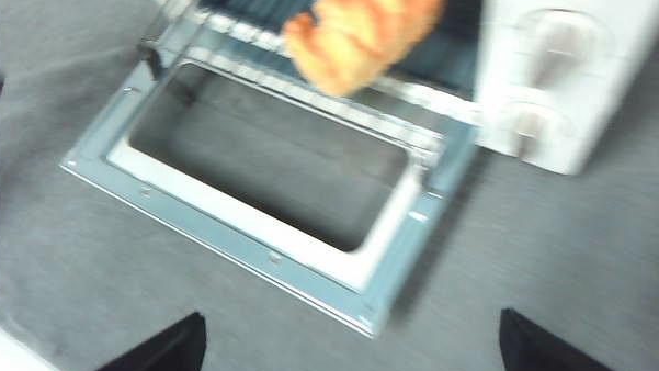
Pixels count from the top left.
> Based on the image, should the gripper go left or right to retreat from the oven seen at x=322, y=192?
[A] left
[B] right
B
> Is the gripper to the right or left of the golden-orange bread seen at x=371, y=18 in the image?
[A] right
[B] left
B
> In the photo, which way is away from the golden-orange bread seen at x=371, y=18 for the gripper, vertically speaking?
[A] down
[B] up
A
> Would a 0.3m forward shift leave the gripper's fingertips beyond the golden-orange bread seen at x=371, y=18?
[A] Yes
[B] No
A
